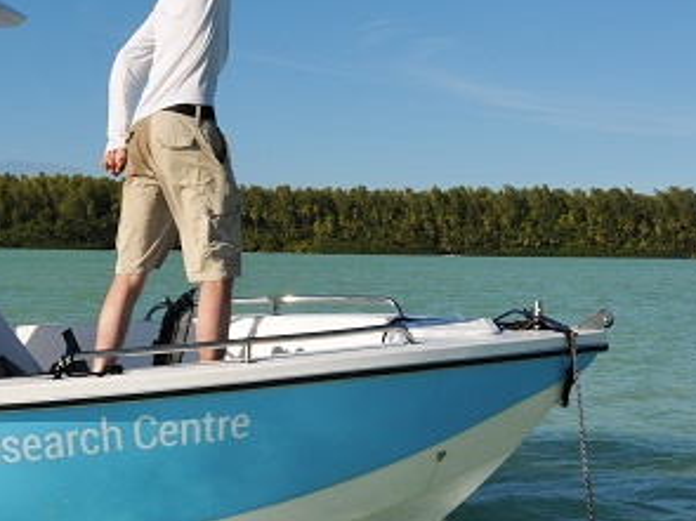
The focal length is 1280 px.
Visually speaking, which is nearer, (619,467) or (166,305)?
(166,305)

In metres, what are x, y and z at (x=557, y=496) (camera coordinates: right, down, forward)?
(1.40, 1.58, 9.00)

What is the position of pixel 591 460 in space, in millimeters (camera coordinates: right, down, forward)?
(1844, 1523, 10239)

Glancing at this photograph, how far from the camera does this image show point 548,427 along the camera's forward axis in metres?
11.9

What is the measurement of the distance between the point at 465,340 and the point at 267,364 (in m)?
0.99

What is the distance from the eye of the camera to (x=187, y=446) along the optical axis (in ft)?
19.1

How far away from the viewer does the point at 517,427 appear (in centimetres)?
640

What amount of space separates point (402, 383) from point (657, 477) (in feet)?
14.9

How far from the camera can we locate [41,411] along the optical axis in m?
5.67

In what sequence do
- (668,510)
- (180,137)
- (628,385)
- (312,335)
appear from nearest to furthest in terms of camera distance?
(180,137) → (312,335) → (668,510) → (628,385)

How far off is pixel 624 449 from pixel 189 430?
6.02 m

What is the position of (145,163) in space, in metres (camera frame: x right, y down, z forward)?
(-0.95, -0.45, 5.96)

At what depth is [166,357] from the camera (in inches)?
275

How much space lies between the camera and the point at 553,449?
10.9 m

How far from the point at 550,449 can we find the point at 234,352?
451 centimetres

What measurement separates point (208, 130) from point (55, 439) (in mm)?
1554

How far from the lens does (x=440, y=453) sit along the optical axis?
6.20m

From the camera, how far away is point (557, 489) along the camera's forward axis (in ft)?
30.3

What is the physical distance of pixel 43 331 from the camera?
7.95 metres

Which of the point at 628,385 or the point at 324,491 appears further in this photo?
the point at 628,385

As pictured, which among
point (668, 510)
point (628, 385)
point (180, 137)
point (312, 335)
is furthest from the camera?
point (628, 385)

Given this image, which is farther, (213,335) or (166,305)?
(166,305)

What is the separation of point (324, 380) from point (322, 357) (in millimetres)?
105
